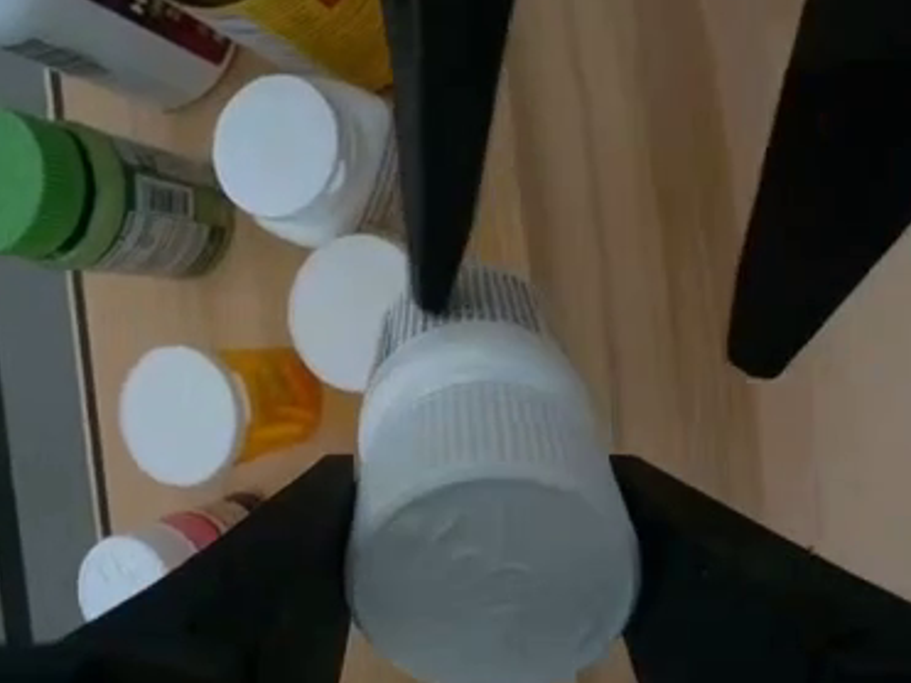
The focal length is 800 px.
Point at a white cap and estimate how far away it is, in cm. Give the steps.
Location: (180, 401)
Edges: (184, 347), (184, 485)
Size in the image = 485 - 347 = 138 px
Real size ≈ 4.3 cm
Distance = focal length × real size / size in the image = 800 × 4.3 / 138 = 24.9 cm
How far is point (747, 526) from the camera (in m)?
0.083
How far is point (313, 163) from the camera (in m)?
0.212
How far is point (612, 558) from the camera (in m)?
0.086
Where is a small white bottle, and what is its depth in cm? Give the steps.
Location: (305, 136)
Edges: (300, 78), (309, 247)
Size in the image = √((309 - 300)² + (247 - 78)²) = 169 px
Real size ≈ 4.7 cm
Distance = focal length × real size / size in the image = 800 × 4.7 / 169 = 22.2 cm
